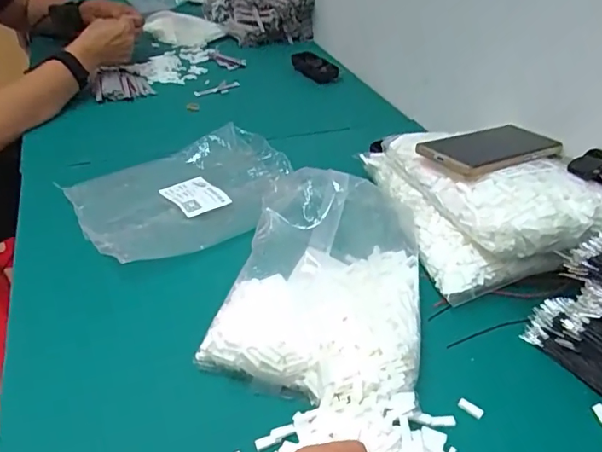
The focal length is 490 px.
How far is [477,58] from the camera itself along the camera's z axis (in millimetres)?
1666

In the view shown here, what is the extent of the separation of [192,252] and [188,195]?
0.097 m

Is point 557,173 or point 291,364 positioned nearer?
point 291,364

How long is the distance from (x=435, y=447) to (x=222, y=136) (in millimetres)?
489

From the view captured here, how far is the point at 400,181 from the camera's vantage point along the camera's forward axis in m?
0.590

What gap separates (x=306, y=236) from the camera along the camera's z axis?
0.468 m

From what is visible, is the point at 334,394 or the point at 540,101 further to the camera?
the point at 540,101

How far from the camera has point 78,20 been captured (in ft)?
3.274

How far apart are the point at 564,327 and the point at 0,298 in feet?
3.426

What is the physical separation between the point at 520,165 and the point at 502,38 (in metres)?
1.385

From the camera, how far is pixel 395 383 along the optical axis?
39.1 centimetres

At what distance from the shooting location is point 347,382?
1.258 feet

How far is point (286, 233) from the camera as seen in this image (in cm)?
46.7

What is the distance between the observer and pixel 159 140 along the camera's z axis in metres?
0.874

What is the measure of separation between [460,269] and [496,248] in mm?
45

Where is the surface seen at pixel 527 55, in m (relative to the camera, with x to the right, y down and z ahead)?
(0.828, -0.622, 1.805)

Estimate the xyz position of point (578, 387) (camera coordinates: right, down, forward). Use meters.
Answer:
(0.241, 0.140, 0.429)

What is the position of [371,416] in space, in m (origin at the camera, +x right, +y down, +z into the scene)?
(0.053, 0.144, 0.374)

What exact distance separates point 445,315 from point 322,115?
650mm

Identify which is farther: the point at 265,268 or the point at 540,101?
the point at 540,101

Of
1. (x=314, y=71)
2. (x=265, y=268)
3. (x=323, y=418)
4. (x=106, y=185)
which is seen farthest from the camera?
(x=314, y=71)

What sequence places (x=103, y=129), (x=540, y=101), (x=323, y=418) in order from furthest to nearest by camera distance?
(x=540, y=101)
(x=103, y=129)
(x=323, y=418)

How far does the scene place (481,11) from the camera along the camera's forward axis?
1621 millimetres
